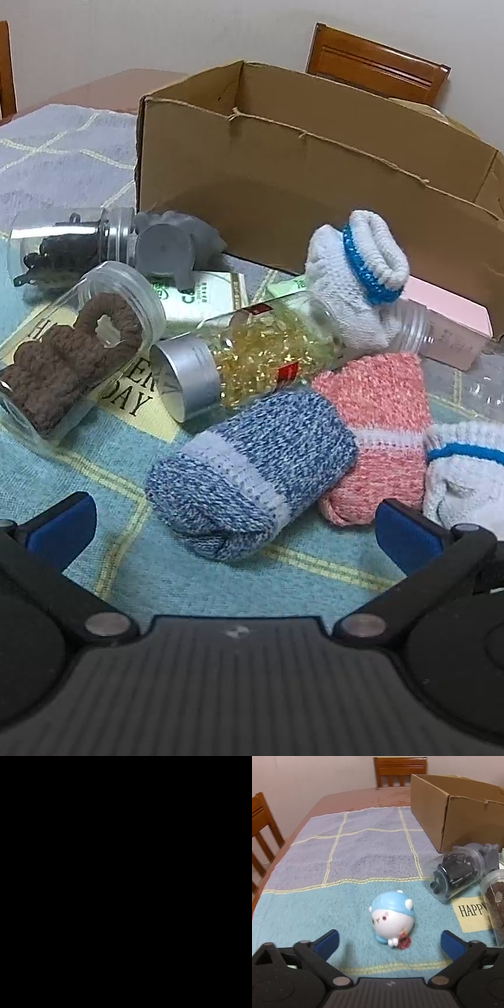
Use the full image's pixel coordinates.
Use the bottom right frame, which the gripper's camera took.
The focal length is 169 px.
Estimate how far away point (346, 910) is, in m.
0.204
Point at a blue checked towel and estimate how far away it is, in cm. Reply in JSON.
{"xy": [352, 848], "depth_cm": 29.7}
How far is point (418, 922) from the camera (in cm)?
19.3
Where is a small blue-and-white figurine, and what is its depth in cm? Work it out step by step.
Position in the image: (391, 919)
Edge pixels: (372, 924), (414, 916)
Size in pixels = √((414 − 372)² + (924 − 916)²) = 43 px
Real size ≈ 4.0 cm
Depth = focal length × real size ÷ size in pixels = 169 × 4.0 ÷ 43 = 15.7 cm
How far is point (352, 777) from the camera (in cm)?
102.2
